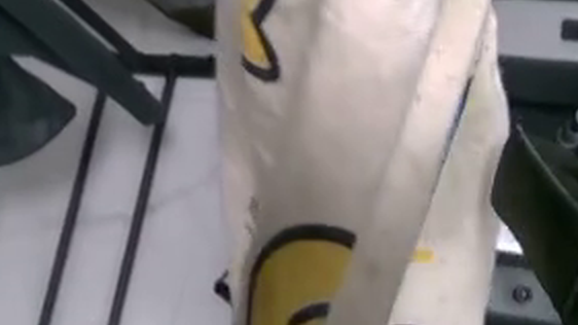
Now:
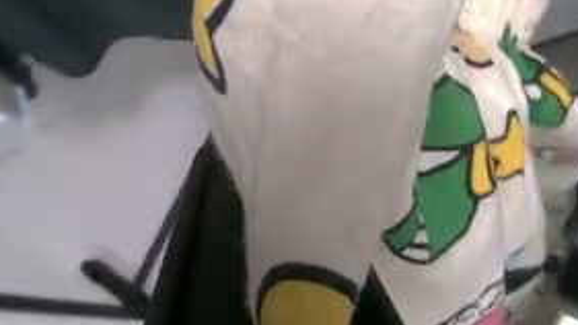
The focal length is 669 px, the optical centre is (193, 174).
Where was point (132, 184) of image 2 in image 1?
out of view
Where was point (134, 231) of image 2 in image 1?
out of view
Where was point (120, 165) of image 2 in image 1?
out of view
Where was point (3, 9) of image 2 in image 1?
out of view
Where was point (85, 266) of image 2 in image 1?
out of view
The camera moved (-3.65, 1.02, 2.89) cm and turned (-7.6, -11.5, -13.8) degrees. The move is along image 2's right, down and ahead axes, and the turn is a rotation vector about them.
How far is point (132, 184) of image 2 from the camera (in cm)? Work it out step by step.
Same point in image 1: out of view, so can't triangulate
Depth ≈ 133.8 cm
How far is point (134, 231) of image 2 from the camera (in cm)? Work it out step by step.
Same point in image 1: out of view, so can't triangulate
Depth ≈ 130.8 cm
